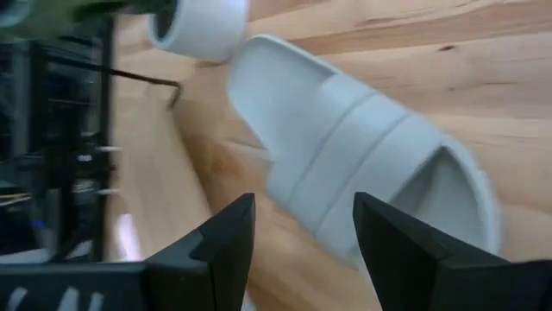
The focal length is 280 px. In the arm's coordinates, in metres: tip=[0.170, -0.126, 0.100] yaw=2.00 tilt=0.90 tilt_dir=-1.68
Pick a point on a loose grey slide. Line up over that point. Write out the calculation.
Loose grey slide: at (362, 164)
Spot straight below the gripper: (404, 191)
Error right in the image ≈ -0.009 m
Error up in the image ≈ 0.016 m
Image right, in the arm's axes = (cos(yaw), sin(yaw)) = (cos(2.00), sin(2.00)) = (-0.416, 0.909)
Image up, in the arm's axes = (-sin(yaw), cos(yaw)) = (-0.909, -0.416)
Move = error right × image right + error up × image up = -0.009 × (-0.416, 0.909) + 0.016 × (-0.909, -0.416) = (-0.011, -0.015) m
Goal = tip + move = (0.170, -0.126) + (-0.011, -0.015) = (0.159, -0.141) m
Length of the move = √((-0.011)² + (-0.015)²) = 0.019 m
Lined up before moving (within 0.02 m)? 0.019 < 0.02, so yes
